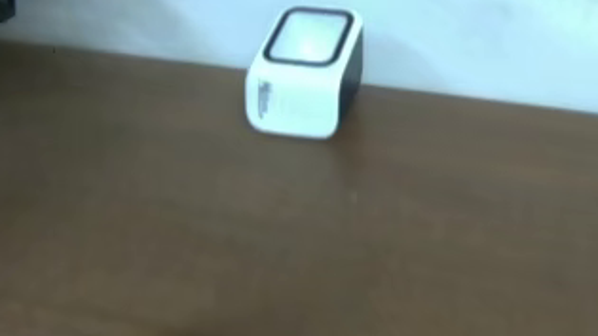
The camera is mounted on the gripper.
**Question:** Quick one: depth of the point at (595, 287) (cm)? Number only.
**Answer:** 38.6

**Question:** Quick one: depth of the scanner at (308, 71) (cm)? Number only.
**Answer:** 56.3

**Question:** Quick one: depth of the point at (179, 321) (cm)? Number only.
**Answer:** 40.2

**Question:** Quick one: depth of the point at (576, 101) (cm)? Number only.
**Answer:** 60.0

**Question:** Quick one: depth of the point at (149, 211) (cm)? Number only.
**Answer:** 50.6

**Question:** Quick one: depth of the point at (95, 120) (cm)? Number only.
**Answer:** 64.9

